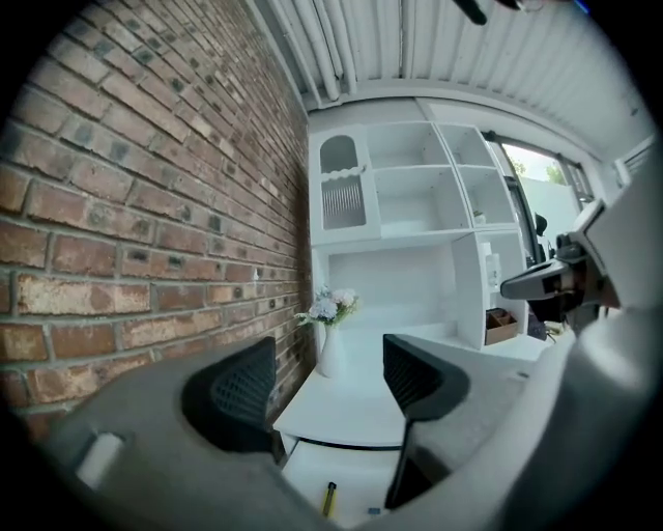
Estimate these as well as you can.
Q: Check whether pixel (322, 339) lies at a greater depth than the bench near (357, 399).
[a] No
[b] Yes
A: [b] Yes
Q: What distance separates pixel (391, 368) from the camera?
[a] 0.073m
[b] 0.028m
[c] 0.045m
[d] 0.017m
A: [a] 0.073m
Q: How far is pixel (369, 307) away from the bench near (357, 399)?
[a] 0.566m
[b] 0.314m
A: [a] 0.566m
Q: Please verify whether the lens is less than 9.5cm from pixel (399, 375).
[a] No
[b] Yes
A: [b] Yes
